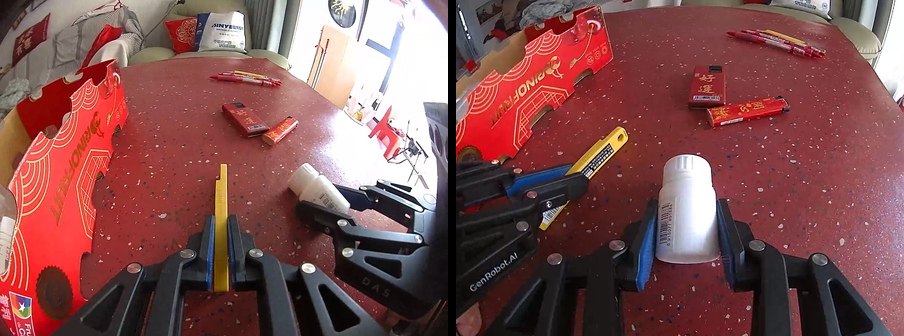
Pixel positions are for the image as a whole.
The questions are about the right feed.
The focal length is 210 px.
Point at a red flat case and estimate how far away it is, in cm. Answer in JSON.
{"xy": [708, 87], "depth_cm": 19.3}
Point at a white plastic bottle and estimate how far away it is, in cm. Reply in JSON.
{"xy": [687, 208], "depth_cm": 9.6}
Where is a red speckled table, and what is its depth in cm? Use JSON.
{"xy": [822, 191], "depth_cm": 12.7}
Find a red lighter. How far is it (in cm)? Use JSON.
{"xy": [749, 111], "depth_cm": 17.1}
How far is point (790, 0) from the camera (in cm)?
72.2
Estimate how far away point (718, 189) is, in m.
0.14
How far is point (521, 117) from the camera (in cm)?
16.8
